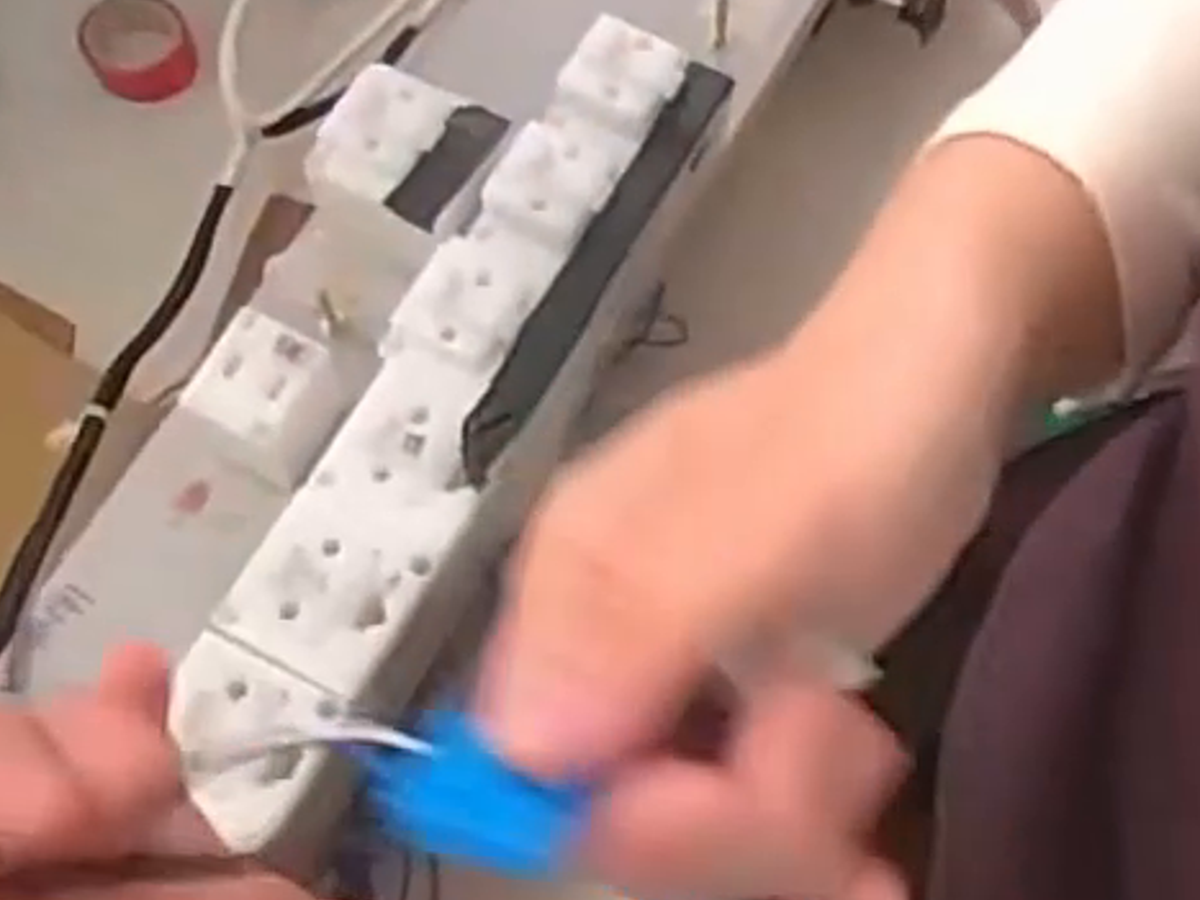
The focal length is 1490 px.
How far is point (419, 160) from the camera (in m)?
0.448
